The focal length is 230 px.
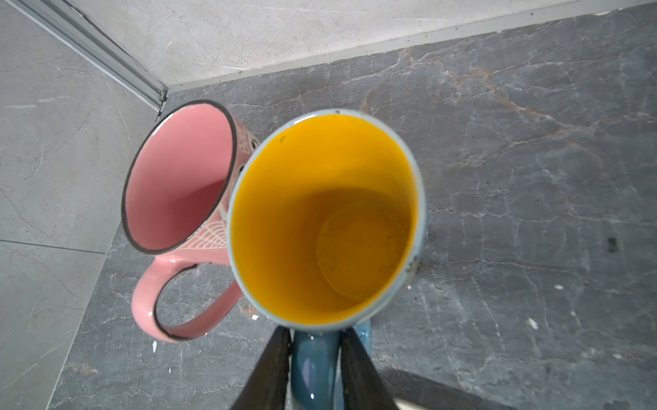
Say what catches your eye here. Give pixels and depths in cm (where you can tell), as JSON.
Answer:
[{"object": "blue mug", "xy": [327, 219]}, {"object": "bench", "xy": [532, 178], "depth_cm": 16.5}]

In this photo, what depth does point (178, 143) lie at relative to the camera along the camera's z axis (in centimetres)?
15.3

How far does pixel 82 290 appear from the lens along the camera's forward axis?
0.372 meters

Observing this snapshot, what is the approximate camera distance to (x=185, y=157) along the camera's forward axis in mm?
160

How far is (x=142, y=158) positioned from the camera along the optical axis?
0.148 metres

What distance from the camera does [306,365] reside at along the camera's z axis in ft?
0.279

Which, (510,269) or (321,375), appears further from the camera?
(510,269)

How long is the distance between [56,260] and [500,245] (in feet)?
1.796

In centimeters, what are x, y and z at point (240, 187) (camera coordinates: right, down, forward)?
(-3.5, -0.8, 11.0)

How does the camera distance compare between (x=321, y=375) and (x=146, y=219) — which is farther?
(x=146, y=219)

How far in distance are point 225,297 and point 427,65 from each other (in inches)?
10.34

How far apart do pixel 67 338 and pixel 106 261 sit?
156 millimetres

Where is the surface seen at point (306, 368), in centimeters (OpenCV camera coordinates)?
(-0.3, 5.6, 8.5)

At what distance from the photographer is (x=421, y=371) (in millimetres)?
156

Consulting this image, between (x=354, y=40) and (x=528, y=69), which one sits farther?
(x=354, y=40)

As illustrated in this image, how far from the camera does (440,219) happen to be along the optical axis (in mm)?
180

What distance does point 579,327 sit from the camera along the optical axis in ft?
0.444

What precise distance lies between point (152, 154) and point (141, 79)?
370 millimetres
